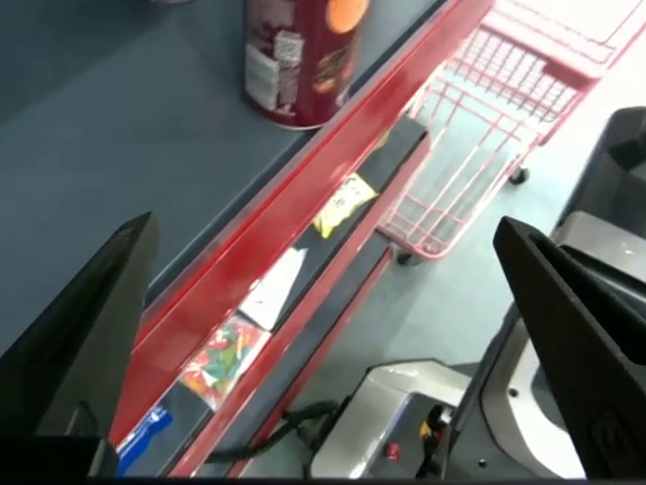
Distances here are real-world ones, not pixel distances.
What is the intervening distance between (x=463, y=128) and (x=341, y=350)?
3.080 feet

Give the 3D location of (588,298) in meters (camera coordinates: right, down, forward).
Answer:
(0.058, 0.012, 0.100)

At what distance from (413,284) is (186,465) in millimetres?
957

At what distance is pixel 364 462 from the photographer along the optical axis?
875 millimetres

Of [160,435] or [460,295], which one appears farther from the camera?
[460,295]

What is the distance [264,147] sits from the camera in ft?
0.841

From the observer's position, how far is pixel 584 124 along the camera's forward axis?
1.763 meters

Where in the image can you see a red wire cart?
(513, 121)

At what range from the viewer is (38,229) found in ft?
0.700

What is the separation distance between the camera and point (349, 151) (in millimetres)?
291

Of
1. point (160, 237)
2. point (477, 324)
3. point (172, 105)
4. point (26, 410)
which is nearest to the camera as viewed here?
point (26, 410)

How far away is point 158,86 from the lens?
271 millimetres

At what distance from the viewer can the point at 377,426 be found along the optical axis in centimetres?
91.2

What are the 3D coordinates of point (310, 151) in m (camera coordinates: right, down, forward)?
(-0.008, -0.054, 0.264)

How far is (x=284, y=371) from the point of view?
1006 mm

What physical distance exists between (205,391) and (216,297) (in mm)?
386

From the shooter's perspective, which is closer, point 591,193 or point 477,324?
point 591,193

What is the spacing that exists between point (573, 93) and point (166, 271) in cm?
75.9
